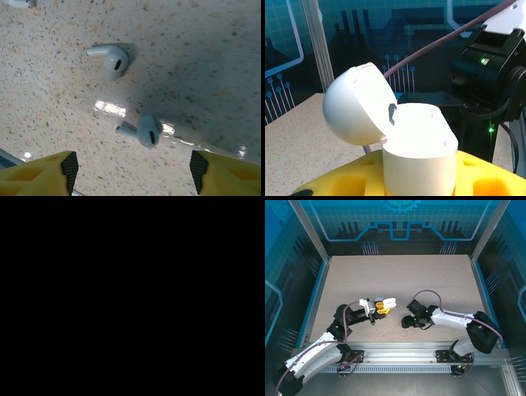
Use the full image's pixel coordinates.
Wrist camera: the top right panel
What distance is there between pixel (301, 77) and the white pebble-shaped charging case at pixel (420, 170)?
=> They're about 896 millimeters apart.
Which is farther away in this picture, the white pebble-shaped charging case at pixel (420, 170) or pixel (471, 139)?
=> Pixel (471, 139) is further.
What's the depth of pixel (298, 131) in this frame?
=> Close to 710 millimeters.
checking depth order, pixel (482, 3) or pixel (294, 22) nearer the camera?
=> It looks like pixel (482, 3) is nearer.
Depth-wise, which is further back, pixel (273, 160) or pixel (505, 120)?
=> Pixel (273, 160).
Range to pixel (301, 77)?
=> 879 millimeters, roughly.
